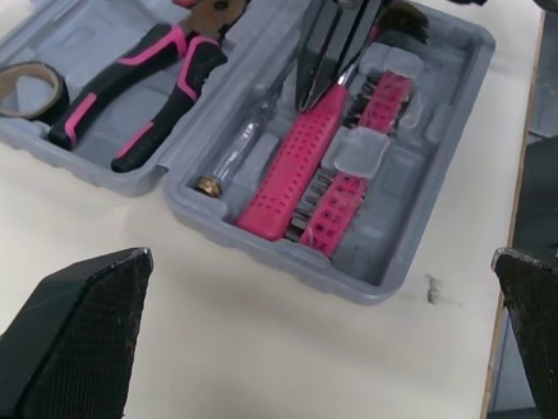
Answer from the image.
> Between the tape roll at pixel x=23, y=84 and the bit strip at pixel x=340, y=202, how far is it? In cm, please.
roughly 18.2 cm
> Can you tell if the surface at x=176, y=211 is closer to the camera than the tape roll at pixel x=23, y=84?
yes
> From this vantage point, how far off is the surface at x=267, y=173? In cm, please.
The camera is 25.1 cm from the surface at x=267, y=173.
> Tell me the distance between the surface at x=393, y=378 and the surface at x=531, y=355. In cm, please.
13.6 cm
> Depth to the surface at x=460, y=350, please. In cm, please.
Roughly 22.6 cm from the viewpoint.
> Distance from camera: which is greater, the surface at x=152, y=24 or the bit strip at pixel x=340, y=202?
The surface at x=152, y=24 sits farther back.
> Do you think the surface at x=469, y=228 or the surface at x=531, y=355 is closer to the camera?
The surface at x=531, y=355 is nearer.
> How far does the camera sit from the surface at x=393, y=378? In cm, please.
It's roughly 21.6 cm from the lens.
